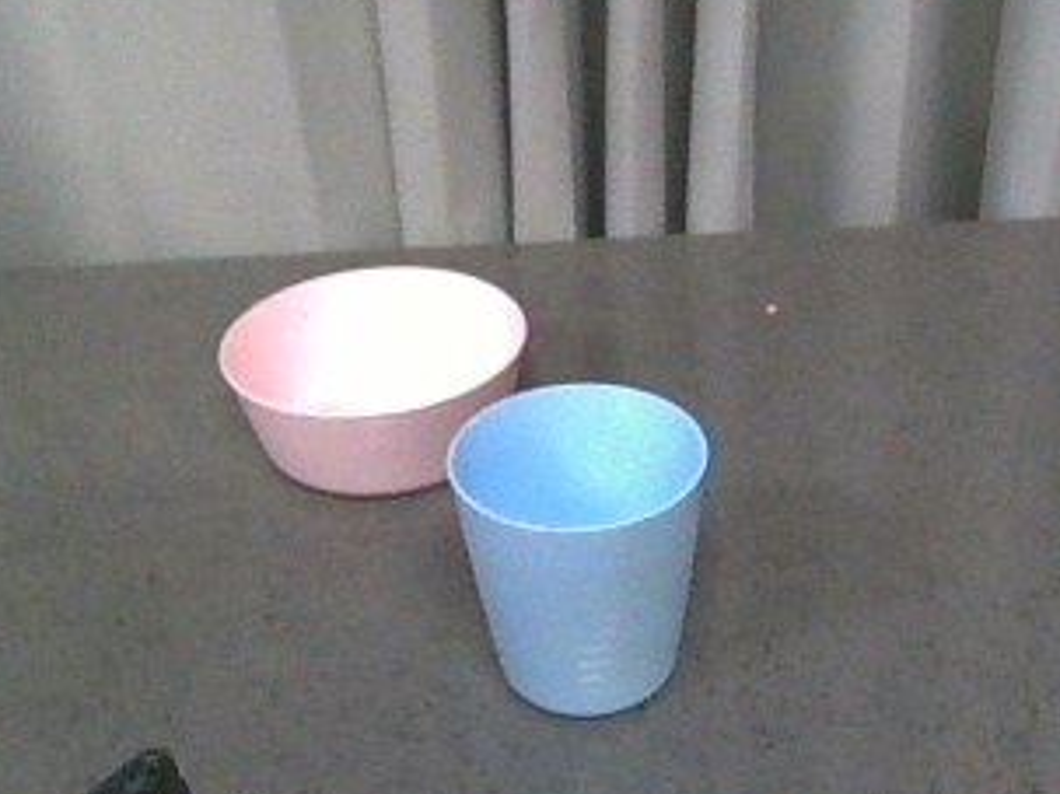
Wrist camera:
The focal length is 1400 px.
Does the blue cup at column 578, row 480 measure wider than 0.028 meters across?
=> Yes.
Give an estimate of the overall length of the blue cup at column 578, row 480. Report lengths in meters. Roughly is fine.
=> 0.10
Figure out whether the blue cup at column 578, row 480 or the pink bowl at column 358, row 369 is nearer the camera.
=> blue cup
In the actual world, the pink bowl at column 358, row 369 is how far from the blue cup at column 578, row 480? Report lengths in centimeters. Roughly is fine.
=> 18
